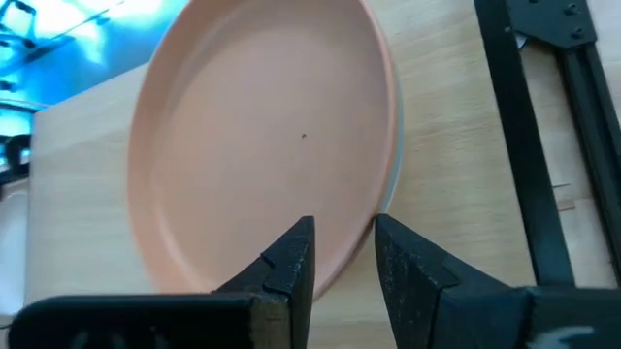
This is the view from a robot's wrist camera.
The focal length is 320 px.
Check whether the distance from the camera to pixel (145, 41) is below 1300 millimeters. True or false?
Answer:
false
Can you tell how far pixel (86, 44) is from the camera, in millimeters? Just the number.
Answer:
2133
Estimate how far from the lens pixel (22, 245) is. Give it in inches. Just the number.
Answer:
23
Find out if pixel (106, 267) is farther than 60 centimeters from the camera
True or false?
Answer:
false
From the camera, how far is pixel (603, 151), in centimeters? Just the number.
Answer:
24
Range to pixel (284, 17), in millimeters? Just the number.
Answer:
175
